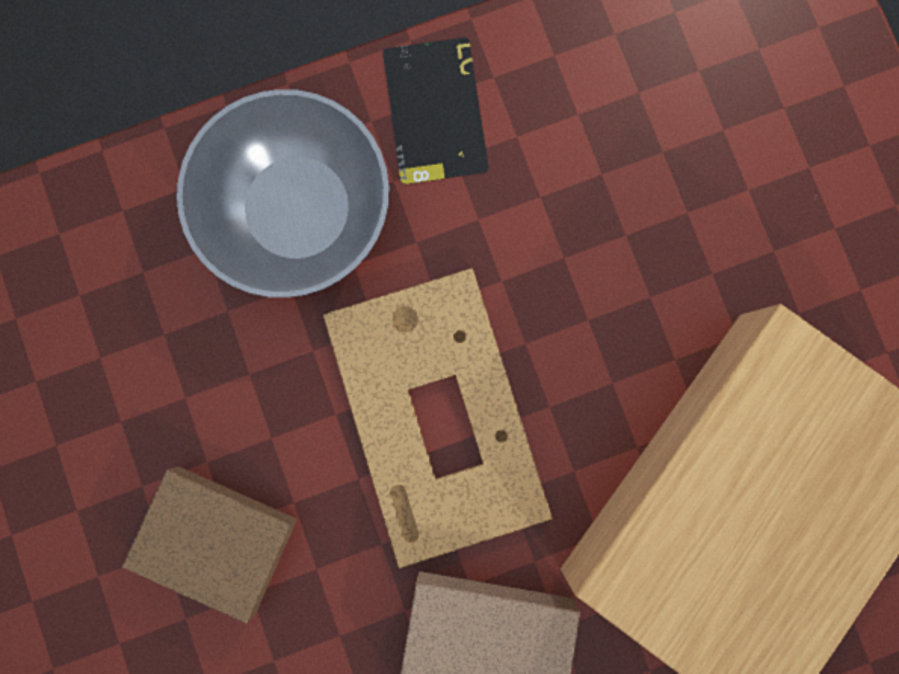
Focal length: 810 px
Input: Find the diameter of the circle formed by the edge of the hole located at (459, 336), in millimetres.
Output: 8 millimeters
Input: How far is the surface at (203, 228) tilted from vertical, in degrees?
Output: 24 deg
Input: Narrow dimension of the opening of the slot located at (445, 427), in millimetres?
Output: 30 millimeters
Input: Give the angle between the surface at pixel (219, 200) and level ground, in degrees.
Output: 50 deg
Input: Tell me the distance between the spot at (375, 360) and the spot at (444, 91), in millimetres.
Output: 170 millimeters
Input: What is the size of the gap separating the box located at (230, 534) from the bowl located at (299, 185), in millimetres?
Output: 111 millimeters
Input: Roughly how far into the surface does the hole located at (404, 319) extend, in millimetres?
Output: 5 millimeters
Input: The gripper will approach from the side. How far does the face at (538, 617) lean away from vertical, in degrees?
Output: 90 deg
